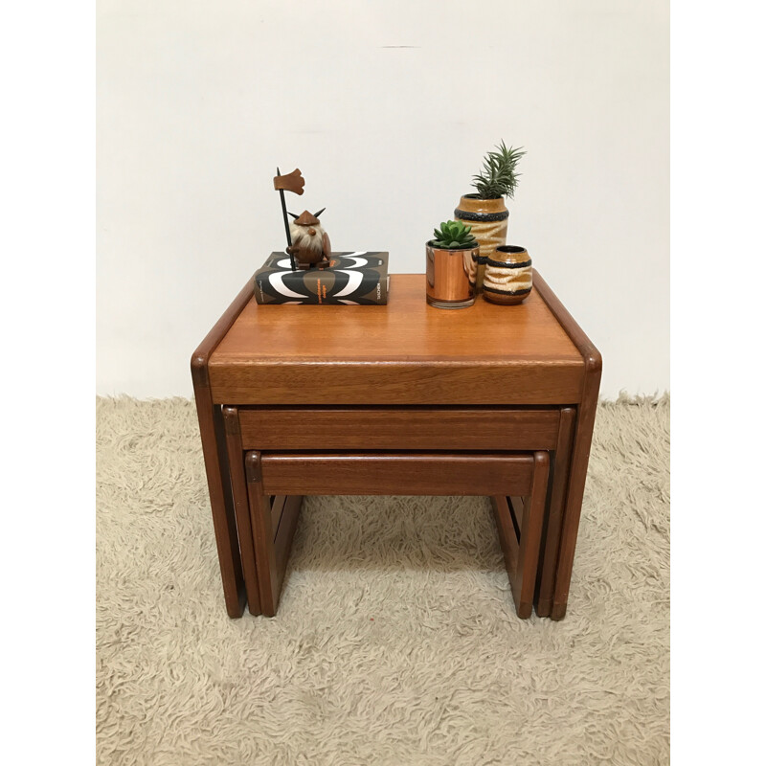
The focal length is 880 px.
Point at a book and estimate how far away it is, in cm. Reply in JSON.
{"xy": [326, 281], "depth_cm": 133.2}
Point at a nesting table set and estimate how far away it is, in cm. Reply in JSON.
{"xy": [395, 424], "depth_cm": 119.7}
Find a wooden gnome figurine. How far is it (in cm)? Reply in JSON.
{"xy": [309, 240], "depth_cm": 135.1}
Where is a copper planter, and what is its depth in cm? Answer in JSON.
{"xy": [450, 276], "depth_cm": 131.0}
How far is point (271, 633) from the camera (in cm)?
129.8
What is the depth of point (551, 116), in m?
1.680
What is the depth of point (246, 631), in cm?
130.1
